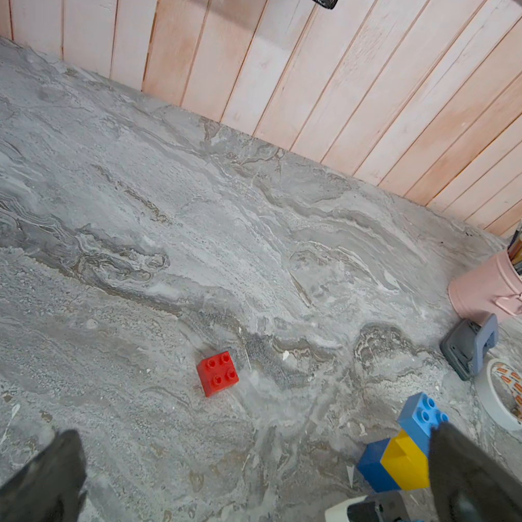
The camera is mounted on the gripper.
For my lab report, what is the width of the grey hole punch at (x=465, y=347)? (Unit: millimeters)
61mm.

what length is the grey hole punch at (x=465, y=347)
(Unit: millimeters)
101mm.

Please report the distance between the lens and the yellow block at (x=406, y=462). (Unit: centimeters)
32.3cm.

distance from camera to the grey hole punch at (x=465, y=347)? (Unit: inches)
20.7in.

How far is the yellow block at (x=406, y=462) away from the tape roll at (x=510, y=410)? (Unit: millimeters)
306mm.

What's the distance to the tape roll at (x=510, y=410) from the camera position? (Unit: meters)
0.514m.

